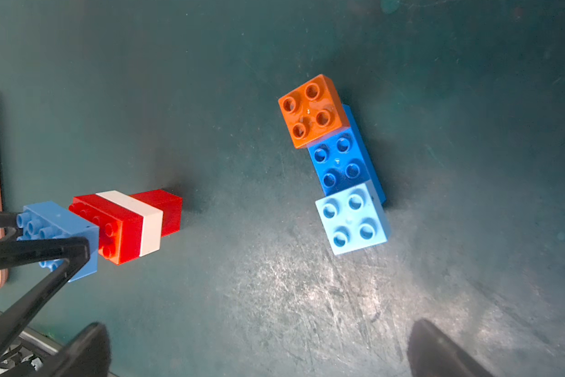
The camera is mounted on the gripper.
how much distance between gripper fingers and the blue brick at (352, 215)

10.4 centimetres away.

Find: distance between gripper tips and the orange brick at (313, 112).

12.8 centimetres, roughly.

